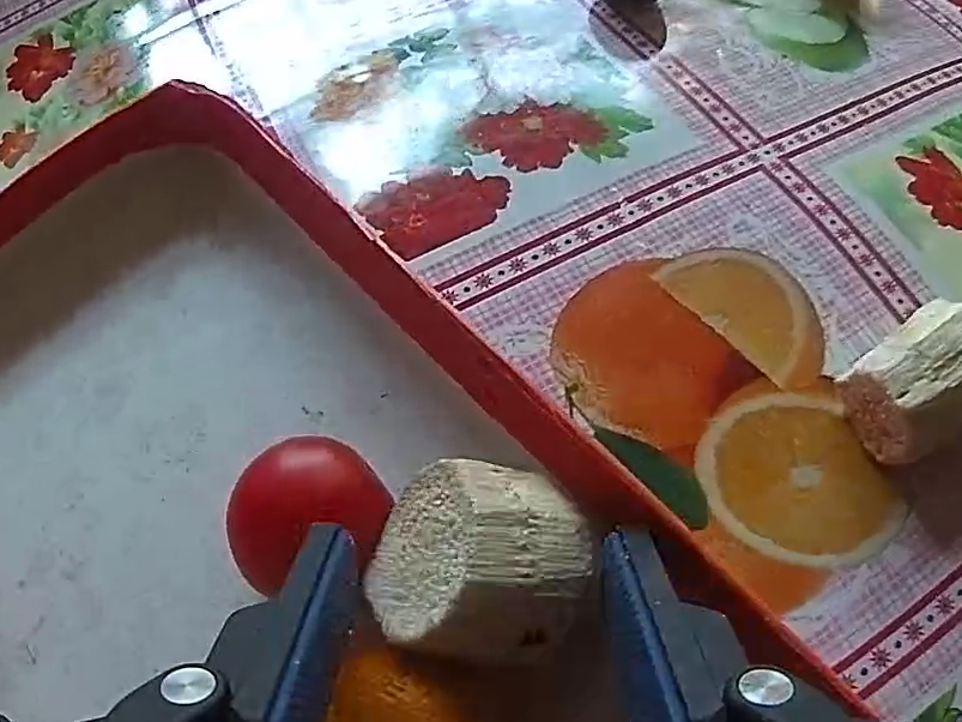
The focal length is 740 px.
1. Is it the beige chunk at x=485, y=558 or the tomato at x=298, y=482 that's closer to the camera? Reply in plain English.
Between the beige chunk at x=485, y=558 and the tomato at x=298, y=482, the one closer to the camera is the beige chunk.
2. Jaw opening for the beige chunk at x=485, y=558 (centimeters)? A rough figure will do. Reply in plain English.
The beige chunk at x=485, y=558 is roughly 4 cm across.
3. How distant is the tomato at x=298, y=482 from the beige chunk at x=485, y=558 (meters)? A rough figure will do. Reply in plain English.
The straight-line distance between the beige chunk at x=485, y=558 and the tomato at x=298, y=482 is 0.04 m.
